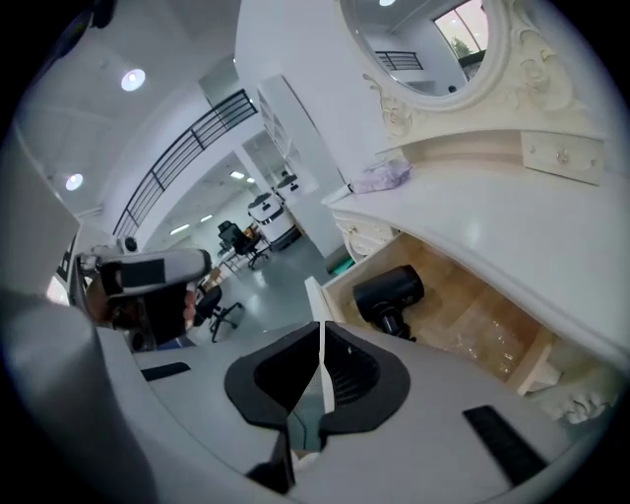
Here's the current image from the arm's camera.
From where this photo was taken, how far away is pixel (186,283)? [feet] Reply in plain English.
Answer: About 0.3 feet from the camera.
Pixel (283,238) farther than pixel (281,273) by? [feet] Reply in plain English.
Answer: Pixel (283,238) sits 2.2 feet further back.
Does pixel (261,288) fall at a range of less than 5 feet from the camera?
Answer: No.
How far apart are pixel (295,159) and pixel (261,288) in real space, point to point? [feet] Reply in plain English.
Answer: About 5.9 feet apart.
